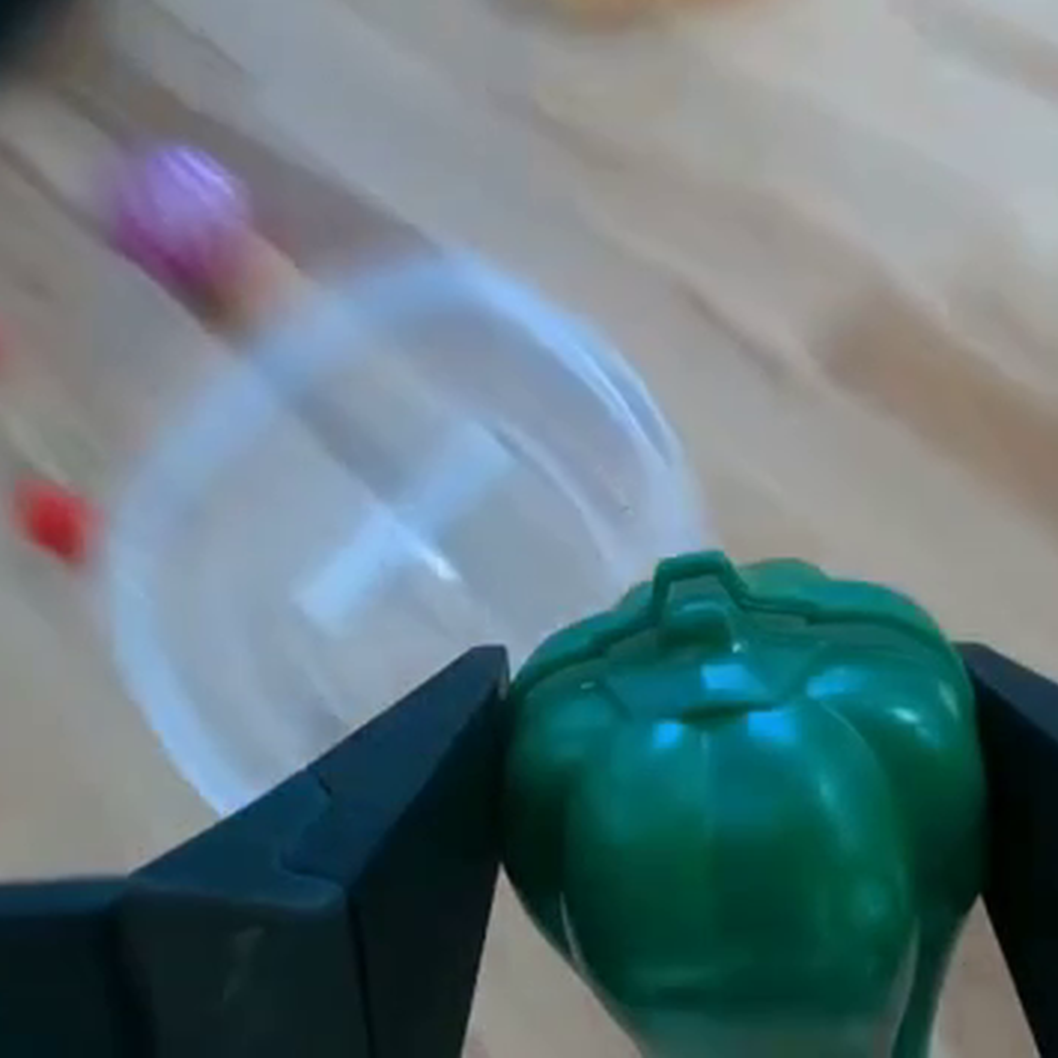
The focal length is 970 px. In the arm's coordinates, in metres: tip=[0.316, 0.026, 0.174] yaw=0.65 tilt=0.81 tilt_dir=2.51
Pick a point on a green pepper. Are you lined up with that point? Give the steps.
Green pepper: at (743, 785)
Going straight down, the gripper lands at: (736, 694)
Error right in the picture ≈ 0.006 m
Error up in the picture ≈ -0.014 m
Picture right, in the arm's axes = (cos(yaw), sin(yaw)) = (cos(0.65), sin(0.65)) = (0.796, 0.605)
Picture up, in the arm's axes = (-sin(yaw), cos(yaw)) = (-0.605, 0.796)
Move = error right × picture right + error up × picture up = 0.006 × (0.796, 0.605) + (-0.014) × (-0.605, 0.796) = (0.013, -0.008) m
Target = tip + move = (0.316, 0.026) + (0.013, -0.008) = (0.329, 0.018) m
Length of the move = √(0.013² + (-0.008)²) = 0.015 m
Lined up (within 0.02 m)? 0.015 < 0.02, so yes
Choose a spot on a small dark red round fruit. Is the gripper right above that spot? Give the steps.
Small dark red round fruit: at (49, 508)
Going straight down, the gripper lands at: (736, 694)
Error right in the picture ≈ -0.312 m
Error up in the picture ≈ 0.135 m
Picture right, in the arm's axes = (cos(yaw), sin(yaw)) = (cos(0.65), sin(0.65)) = (0.796, 0.605)
Picture up, in the arm's axes = (-sin(yaw), cos(yaw)) = (-0.605, 0.796)
Move = error right × picture right + error up × picture up = -0.312 × (0.796, 0.605) + 0.135 × (-0.605, 0.796) = (-0.330, -0.081) m
Target = tip + move = (0.316, 0.026) + (-0.330, -0.081) = (-0.014, -0.055) m
Length of the move = √((-0.330)² + (-0.081)²) = 0.340 m
Lined up (within 0.02 m)? 0.340 ≥ 0.02, so no
